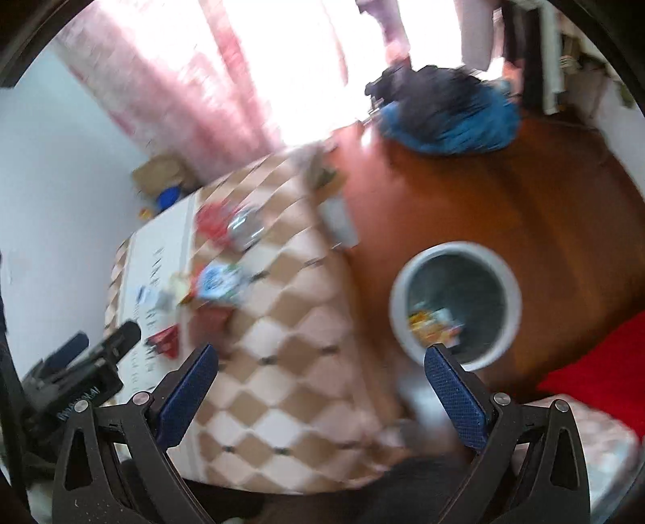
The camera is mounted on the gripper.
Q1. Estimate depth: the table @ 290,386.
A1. ~27.2 cm

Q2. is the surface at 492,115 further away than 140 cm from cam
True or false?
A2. false

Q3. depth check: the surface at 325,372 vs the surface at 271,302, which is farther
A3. the surface at 271,302

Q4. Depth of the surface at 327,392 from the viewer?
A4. ~26.0 cm

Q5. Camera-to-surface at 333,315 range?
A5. ~31.2 cm

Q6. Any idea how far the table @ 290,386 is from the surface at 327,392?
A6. ~4.6 cm

